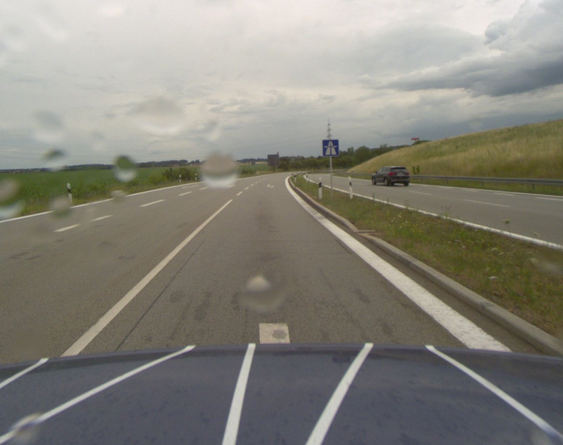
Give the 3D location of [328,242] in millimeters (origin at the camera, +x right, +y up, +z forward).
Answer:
(982, -386, 7828)

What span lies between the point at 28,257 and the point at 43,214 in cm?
854

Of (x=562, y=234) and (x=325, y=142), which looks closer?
(x=562, y=234)

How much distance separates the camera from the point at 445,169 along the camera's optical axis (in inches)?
1473

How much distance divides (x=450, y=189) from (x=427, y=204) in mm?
10736

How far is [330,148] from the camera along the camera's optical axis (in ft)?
55.6

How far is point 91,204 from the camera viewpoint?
16.9m

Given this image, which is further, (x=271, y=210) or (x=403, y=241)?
(x=271, y=210)

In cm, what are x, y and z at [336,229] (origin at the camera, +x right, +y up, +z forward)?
(139, -13, 933)

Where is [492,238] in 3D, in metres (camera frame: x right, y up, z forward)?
(4.06, -0.25, 7.28)

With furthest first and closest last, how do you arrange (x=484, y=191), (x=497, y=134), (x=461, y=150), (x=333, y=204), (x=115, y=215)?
(x=497, y=134)
(x=461, y=150)
(x=484, y=191)
(x=333, y=204)
(x=115, y=215)

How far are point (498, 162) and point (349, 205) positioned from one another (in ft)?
76.1

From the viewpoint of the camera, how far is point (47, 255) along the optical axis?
265 inches

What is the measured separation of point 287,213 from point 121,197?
12.9m

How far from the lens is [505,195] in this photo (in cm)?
1942

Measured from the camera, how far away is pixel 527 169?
27.0 m

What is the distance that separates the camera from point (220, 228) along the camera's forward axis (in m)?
9.47

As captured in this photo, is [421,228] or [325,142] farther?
[325,142]

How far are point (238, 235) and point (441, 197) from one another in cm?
1310

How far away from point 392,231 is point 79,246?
7214 mm

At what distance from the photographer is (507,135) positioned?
44.4m

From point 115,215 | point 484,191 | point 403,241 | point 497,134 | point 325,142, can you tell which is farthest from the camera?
point 497,134

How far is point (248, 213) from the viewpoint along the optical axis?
41.5ft
